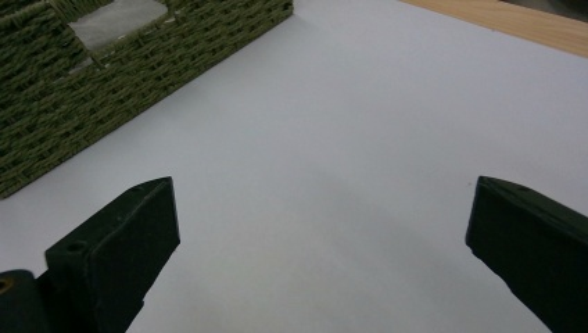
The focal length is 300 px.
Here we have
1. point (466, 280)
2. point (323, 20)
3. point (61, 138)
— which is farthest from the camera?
point (323, 20)

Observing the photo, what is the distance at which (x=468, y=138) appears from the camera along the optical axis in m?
0.243

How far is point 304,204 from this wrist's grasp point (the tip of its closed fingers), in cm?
11.9

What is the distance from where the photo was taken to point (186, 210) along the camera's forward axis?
241mm

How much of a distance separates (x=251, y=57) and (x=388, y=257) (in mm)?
262

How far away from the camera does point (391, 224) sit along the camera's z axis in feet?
0.693

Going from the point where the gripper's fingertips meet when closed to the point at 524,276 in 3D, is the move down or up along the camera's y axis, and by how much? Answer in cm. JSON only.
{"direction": "down", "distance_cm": 2.1}

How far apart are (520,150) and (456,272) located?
0.378ft

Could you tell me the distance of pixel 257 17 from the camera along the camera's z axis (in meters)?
0.349

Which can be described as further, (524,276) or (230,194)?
(230,194)

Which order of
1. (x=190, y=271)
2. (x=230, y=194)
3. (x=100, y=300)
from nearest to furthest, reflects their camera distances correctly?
(x=100, y=300) → (x=190, y=271) → (x=230, y=194)

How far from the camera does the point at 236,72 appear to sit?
0.334m

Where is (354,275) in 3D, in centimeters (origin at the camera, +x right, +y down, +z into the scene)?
(3.9, 7.1, 19.5)

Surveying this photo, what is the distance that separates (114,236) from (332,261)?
0.525 feet

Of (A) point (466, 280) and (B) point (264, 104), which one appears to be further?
(B) point (264, 104)

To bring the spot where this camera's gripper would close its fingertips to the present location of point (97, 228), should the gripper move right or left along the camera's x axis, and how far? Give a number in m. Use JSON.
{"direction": "left", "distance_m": 0.051}

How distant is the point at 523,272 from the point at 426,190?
0.153 meters

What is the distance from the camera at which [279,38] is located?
361 millimetres

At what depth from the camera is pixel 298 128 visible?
27.4 centimetres

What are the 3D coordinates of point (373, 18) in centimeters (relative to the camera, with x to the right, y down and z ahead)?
(9.6, -17.6, 35.8)

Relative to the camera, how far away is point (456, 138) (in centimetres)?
24.5

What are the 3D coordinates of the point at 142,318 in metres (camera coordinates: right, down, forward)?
(-0.100, 0.100, 0.197)

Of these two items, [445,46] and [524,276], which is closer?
[524,276]

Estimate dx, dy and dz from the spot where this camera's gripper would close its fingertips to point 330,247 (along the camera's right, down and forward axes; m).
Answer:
(0.017, 0.049, 0.095)

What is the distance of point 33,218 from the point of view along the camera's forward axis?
0.256 metres

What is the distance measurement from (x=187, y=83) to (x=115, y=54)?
0.078 m

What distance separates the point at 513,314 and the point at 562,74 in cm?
22.5
